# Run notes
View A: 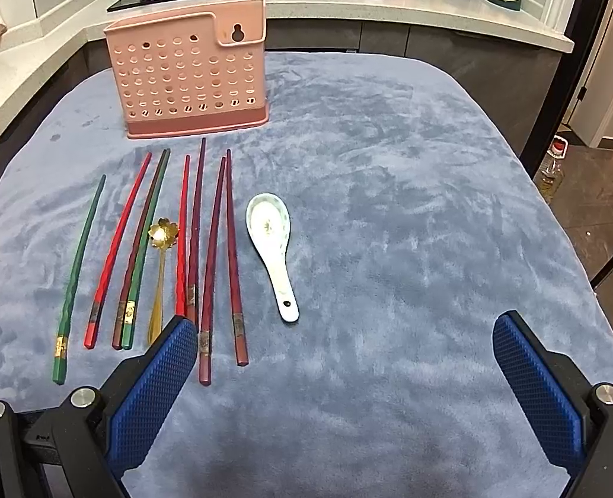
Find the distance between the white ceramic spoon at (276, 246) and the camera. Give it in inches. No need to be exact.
12
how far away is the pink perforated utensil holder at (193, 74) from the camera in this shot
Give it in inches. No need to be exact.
14
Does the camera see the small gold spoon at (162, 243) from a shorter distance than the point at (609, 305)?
Yep
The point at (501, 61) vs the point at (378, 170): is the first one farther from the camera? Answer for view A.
Yep
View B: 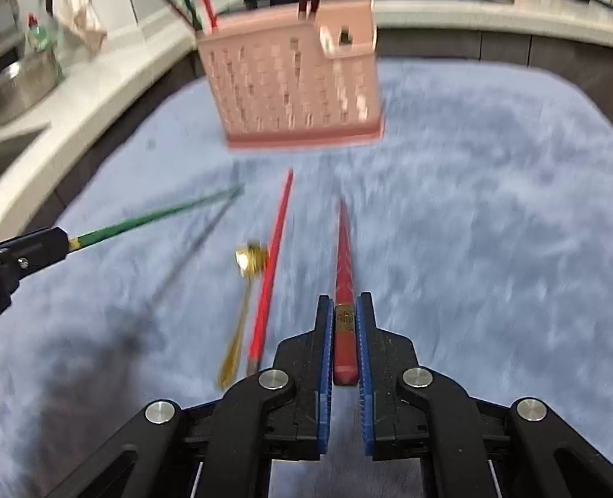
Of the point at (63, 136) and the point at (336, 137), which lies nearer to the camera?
point at (336, 137)
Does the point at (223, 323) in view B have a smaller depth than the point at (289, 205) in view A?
Yep
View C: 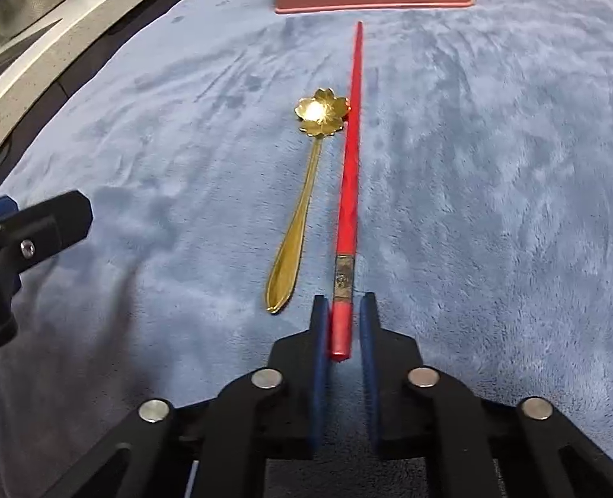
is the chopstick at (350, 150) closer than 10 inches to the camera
Yep
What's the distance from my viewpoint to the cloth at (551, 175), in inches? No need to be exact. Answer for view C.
5
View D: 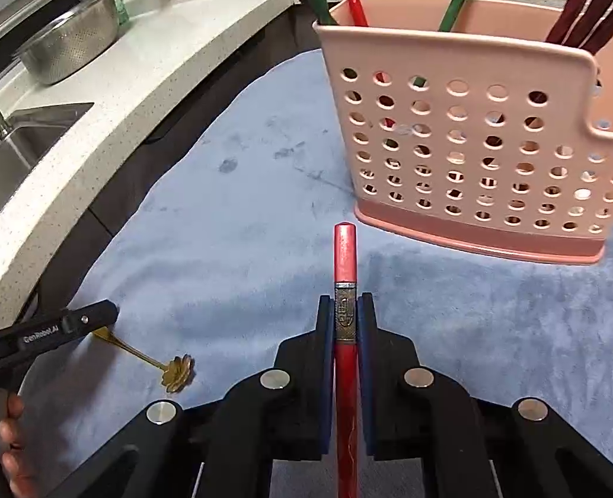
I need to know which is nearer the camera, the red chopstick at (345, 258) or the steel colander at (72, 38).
red chopstick
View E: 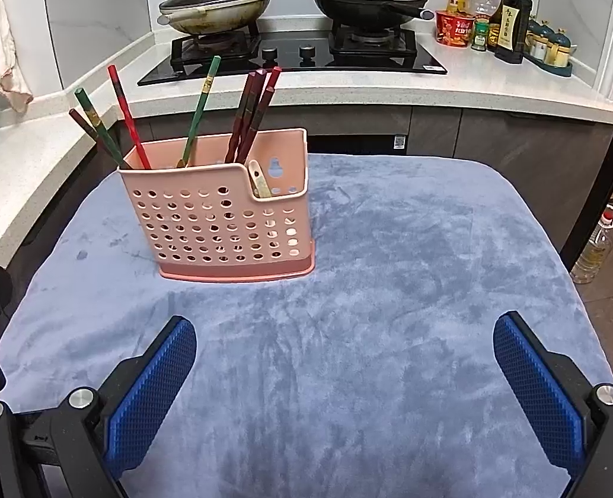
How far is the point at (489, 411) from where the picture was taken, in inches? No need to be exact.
11
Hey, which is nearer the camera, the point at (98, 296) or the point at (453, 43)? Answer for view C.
point at (98, 296)
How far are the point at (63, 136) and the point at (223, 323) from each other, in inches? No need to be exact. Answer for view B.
18
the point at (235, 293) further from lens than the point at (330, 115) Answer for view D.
Nope
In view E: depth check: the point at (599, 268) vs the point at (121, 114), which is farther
point at (599, 268)
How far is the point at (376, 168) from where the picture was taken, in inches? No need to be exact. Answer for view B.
13
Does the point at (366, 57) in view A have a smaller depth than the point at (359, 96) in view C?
Nope
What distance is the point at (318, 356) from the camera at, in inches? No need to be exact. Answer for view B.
4
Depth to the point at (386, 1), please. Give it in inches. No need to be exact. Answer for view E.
28
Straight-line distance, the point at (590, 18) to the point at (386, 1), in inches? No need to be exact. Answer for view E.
27
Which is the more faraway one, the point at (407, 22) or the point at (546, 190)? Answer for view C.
point at (407, 22)
